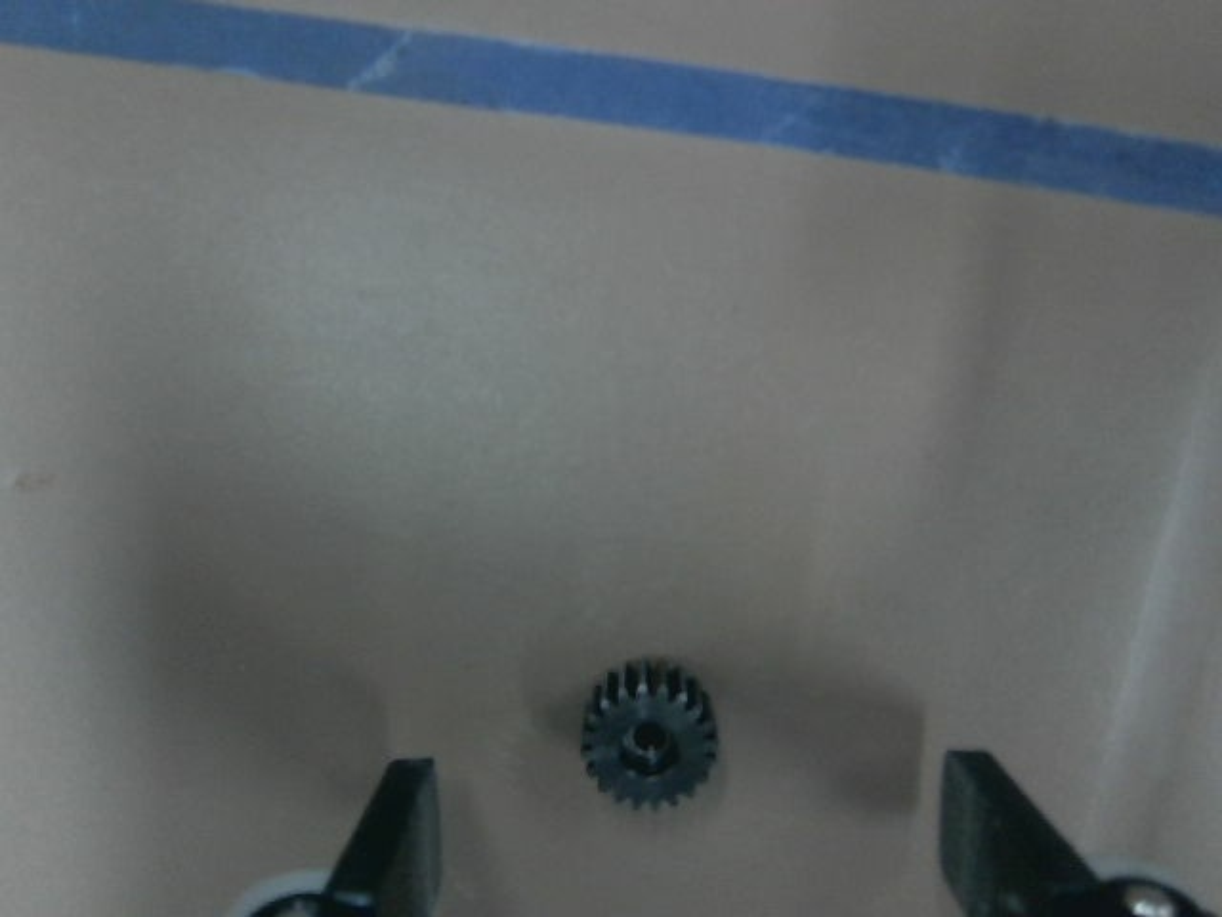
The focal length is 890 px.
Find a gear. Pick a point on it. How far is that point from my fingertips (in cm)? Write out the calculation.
Where the fingertips would meet: at (684, 779), depth ~ 16.0 cm
Gear: at (646, 726), depth ~ 14.4 cm
Forward = object depth - fingertip depth = 14.4 - 16.0 = -1.6 cm
Right of the fingertips ~ -0.8 cm
Down from the fingertips ~ -1.4 cm
Total distance = sqrt(forward**2 + right**2 + down**2) = sqrt((-1.6)**2 + (-0.8)**2 + (-1.4)**2) = 2.3 cm
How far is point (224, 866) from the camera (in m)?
0.160
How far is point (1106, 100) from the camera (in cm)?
13.2
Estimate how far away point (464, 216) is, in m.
0.138
